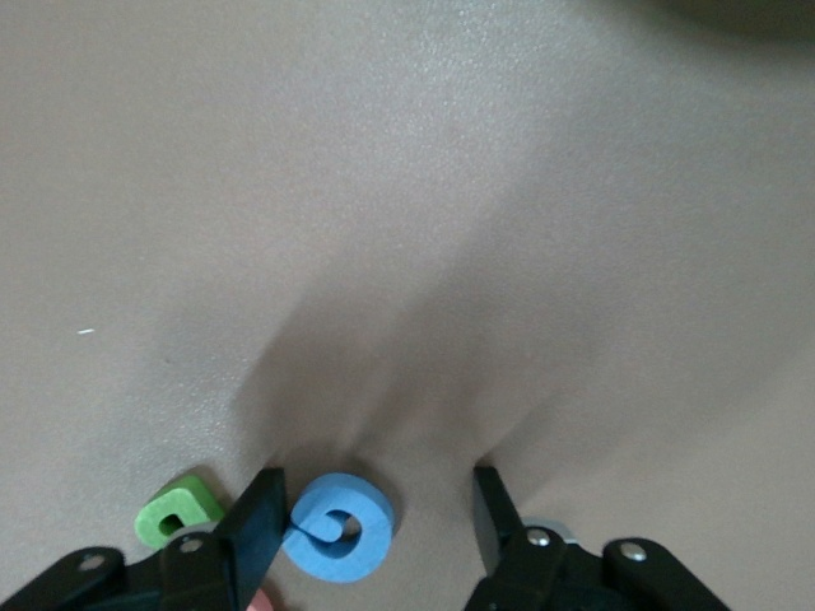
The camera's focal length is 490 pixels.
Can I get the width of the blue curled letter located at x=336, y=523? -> 31 mm
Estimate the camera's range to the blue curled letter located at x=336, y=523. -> 144 mm
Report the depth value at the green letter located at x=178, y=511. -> 144 mm
